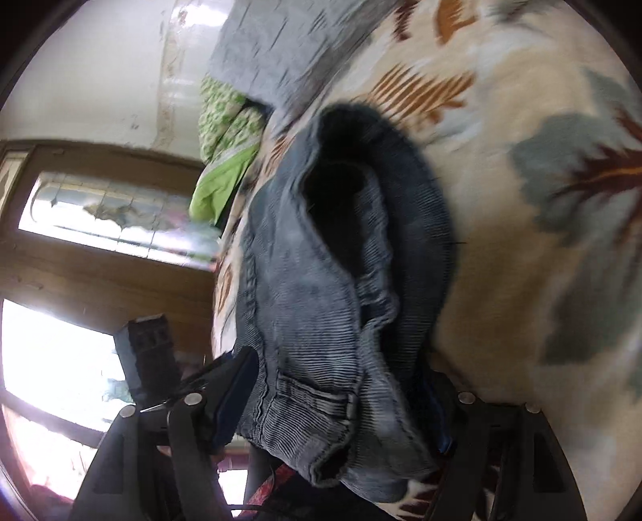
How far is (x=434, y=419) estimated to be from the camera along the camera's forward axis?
70 mm

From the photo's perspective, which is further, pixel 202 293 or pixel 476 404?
pixel 202 293

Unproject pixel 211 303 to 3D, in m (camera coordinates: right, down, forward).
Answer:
(-0.567, 0.107, 1.138)

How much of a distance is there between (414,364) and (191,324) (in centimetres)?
121.5

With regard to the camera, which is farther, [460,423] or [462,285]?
[462,285]

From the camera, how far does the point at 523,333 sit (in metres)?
0.072

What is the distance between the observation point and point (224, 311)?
57.2cm

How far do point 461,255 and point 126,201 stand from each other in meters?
1.429

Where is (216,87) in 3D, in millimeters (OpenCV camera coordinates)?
(-348, -622, 548)

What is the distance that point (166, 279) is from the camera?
1023 millimetres

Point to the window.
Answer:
[52, 353]

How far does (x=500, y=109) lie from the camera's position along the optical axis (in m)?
0.068

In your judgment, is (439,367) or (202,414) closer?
(202,414)

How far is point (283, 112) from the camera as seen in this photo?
420 millimetres

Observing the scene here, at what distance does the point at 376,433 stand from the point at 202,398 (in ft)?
0.218

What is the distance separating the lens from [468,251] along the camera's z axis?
0.327ft

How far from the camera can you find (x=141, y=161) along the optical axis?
3.156ft

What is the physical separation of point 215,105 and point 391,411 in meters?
0.845
